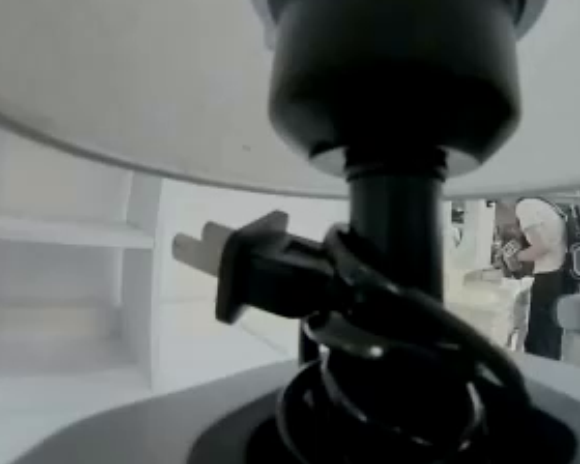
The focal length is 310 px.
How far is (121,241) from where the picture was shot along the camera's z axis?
1.545 feet

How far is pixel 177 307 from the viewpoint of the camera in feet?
2.50

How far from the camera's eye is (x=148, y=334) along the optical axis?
1.683 ft

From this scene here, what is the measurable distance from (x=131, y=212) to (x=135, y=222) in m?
0.05

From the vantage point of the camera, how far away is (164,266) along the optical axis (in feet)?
2.46

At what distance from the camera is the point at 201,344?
2.440 ft

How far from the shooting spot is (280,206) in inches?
36.54

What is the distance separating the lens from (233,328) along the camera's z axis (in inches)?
33.76

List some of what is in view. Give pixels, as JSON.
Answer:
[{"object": "cord", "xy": [386, 388]}]

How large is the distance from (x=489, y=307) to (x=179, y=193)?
1.30 metres

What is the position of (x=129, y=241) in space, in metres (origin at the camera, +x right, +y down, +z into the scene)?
(-0.237, 0.016, 0.477)

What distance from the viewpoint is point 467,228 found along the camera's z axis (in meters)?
1.80

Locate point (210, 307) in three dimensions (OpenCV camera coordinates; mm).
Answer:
(-200, 185, 810)
